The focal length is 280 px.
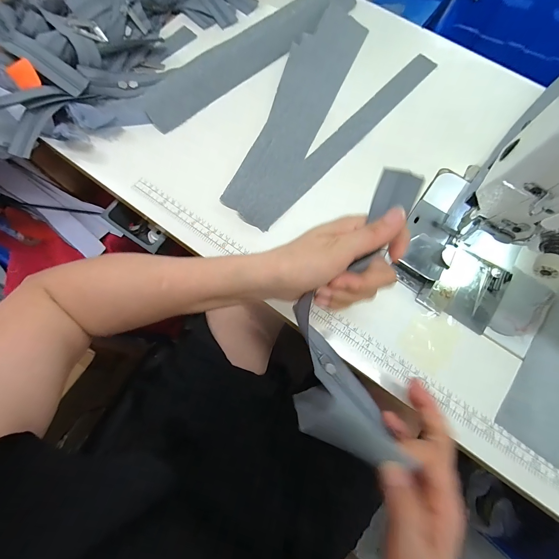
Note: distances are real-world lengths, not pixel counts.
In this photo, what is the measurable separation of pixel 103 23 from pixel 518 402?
73.4 centimetres

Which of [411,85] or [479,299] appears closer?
[479,299]

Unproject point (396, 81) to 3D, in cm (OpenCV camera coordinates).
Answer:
(17.9, -30.3, 42.6)

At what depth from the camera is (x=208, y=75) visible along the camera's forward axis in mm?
407

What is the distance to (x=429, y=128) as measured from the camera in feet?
1.460

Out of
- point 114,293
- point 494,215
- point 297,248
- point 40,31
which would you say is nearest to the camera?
point 297,248

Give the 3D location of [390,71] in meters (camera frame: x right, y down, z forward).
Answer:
(0.178, -0.335, 0.449)

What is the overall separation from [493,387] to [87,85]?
649 millimetres

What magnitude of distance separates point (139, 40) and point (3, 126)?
0.233 metres

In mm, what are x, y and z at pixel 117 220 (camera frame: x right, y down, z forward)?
(-246, -89, 422)

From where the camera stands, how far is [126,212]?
1.411 ft

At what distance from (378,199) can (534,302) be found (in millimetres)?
268

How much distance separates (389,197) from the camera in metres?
0.218

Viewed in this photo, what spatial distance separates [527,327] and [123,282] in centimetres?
43.5

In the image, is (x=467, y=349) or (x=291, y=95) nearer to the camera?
(x=467, y=349)

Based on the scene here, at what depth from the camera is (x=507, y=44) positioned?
0.801 m

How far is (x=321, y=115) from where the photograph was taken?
0.410 metres

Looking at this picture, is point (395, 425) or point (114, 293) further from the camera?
point (395, 425)

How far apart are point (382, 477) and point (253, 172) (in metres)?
0.354

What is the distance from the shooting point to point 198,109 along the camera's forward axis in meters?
0.409

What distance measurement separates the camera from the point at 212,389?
1.589 ft

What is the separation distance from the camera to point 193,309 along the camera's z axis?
0.871 ft

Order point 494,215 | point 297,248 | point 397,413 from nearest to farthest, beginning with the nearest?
point 297,248
point 494,215
point 397,413
